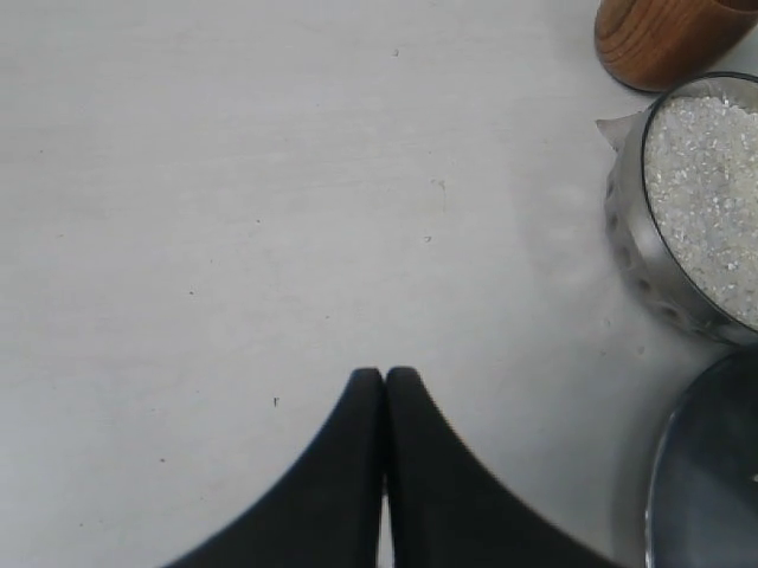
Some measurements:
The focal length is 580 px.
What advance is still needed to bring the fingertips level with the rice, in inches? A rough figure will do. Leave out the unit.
7
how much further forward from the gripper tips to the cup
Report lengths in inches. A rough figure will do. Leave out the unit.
10
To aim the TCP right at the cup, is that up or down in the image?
up
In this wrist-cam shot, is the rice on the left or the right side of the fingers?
right
